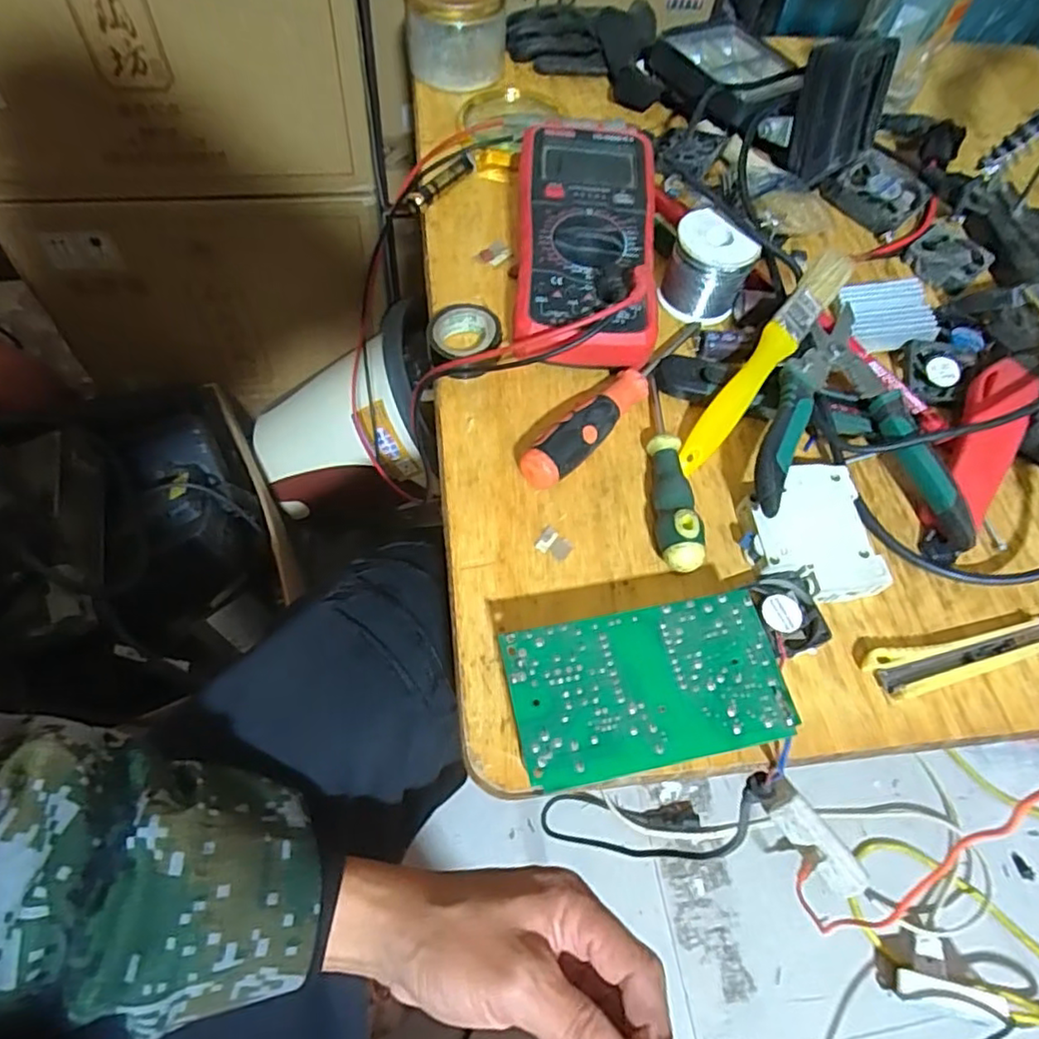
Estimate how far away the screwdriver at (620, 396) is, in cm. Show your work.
Edges: (526, 481), (699, 327)
True size parallel to the image plane ≈ 13.8 cm
Apparent size = √((699 - 526)² + (481 - 327)²) = 232 px
Focal length ≈ 650 px
Depth = focal length × true size / apparent size = 650 × 13.8 / 232 = 38.7 cm
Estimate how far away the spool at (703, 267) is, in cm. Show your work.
Edges: (728, 221), (677, 320)
True size parallel to the image plane ≈ 7.5 cm
Apparent size = √((728 - 677)² + (320 - 221)²) = 111 px
Depth = focal length × true size / apparent size = 650 × 7.5 / 111 = 43.9 cm
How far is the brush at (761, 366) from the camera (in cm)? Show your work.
Edges: (841, 256), (683, 472)
True size parallel to the image plane ≈ 16.3 cm
Apparent size = √((841 - 683)² + (472 - 256)²) = 268 px
Depth = focal length × true size / apparent size = 650 × 16.3 / 268 = 39.5 cm
